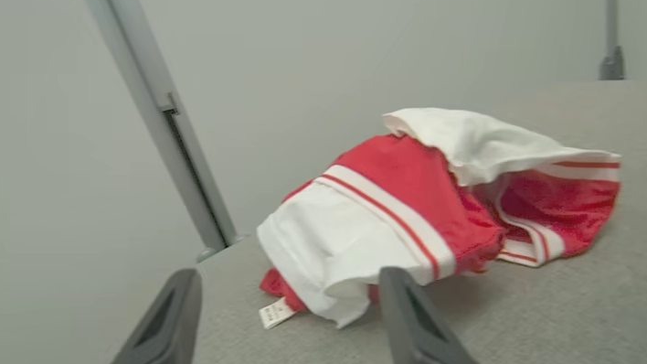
Query: camera to point (619, 33) distance pls
Reply in plain English.
Result: From the lens, point (619, 33) is about 1.055 meters away.
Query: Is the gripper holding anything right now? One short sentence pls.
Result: No, the gripper looks open and empty.
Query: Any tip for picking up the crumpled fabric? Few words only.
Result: Pinch a raised fold and lift gently.
Query: how much deeper in the frame is point (298, 63) than the garment seen at (412, 201)
Reply in plain English.
Result: Point (298, 63) is more remote from the camera than the garment seen at (412, 201) by 0.483 meters.
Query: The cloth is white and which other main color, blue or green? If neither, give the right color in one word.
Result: Red
